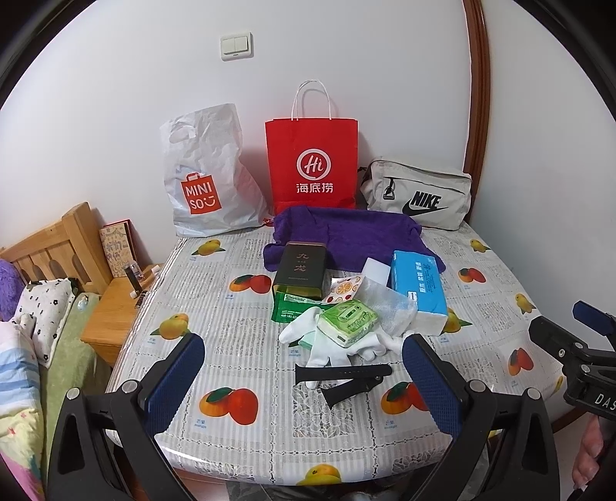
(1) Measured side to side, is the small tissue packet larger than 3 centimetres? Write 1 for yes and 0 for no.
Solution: 1
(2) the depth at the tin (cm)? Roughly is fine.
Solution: About 39 centimetres
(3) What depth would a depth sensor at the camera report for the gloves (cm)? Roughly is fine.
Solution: About 30 centimetres
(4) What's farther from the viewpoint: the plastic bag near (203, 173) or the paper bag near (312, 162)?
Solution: The paper bag
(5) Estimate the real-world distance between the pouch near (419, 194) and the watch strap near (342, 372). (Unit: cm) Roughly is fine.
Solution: About 52 centimetres
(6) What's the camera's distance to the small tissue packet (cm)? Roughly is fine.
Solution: About 30 centimetres
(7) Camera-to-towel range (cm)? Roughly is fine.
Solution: About 58 centimetres
